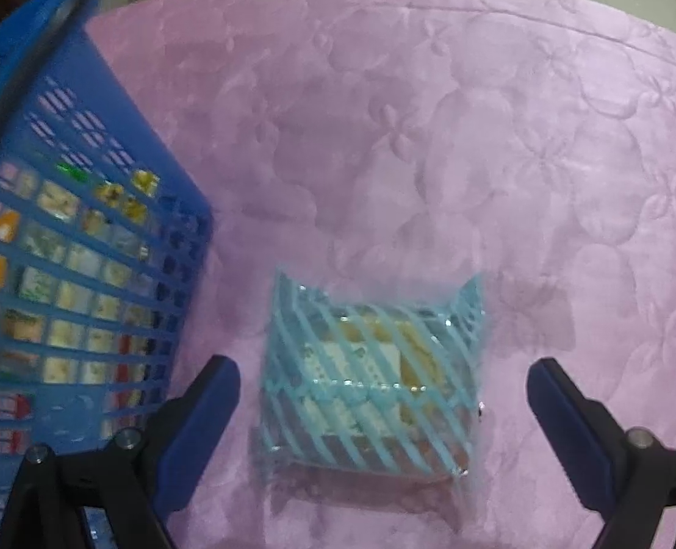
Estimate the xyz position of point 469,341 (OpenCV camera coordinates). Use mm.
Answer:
(41, 22, 112)

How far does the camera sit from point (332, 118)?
17.1 cm

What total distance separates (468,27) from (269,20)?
0.130m

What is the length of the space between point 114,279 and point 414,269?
112mm

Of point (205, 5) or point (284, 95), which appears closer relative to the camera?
point (284, 95)

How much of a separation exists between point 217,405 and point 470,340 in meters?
0.080

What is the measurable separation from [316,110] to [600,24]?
0.193 m

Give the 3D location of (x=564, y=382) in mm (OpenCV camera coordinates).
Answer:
(61, 31, 86)

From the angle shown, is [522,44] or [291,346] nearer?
[291,346]

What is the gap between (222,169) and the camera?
0.177 m

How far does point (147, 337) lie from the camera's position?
0.444ft

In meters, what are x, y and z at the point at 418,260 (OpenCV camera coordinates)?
(0.032, -0.005, 0.145)

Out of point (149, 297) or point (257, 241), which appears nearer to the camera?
point (149, 297)

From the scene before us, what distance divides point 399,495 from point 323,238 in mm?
108

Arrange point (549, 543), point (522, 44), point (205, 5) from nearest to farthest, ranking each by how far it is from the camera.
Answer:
point (549, 543) < point (522, 44) < point (205, 5)

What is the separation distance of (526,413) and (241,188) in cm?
15.8

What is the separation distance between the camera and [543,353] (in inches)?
4.89

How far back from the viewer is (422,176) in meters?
0.153

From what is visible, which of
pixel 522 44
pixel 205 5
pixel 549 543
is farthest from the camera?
pixel 205 5

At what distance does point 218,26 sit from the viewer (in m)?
0.217

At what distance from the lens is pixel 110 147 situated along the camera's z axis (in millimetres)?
95

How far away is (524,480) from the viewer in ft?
0.372

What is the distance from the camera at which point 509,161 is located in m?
0.146
